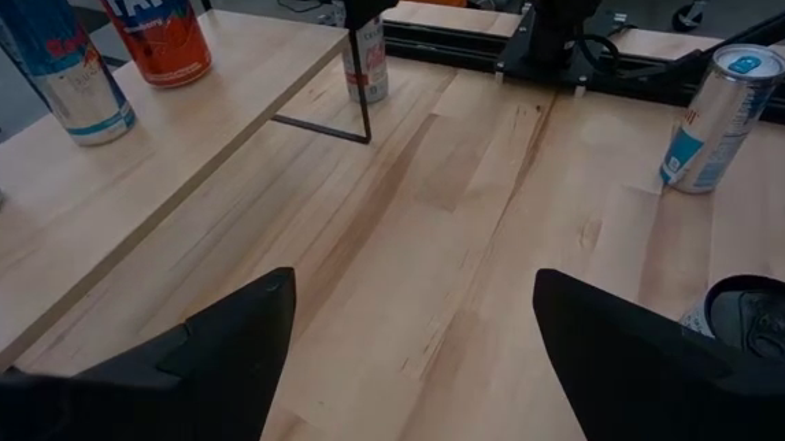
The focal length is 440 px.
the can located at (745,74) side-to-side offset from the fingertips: 11.3 in right
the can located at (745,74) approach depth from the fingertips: 10.9 in
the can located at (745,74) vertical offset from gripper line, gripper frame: 1.6 in up
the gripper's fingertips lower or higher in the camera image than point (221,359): higher
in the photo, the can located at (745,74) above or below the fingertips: above
